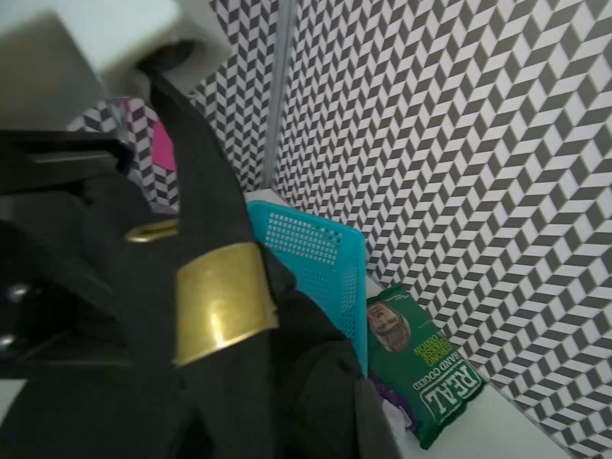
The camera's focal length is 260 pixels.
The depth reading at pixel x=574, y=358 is 14.5 inches.
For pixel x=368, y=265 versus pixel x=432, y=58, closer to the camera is pixel x=432, y=58.
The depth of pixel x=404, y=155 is 19.6 inches.
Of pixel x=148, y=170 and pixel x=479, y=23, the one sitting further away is pixel x=148, y=170.
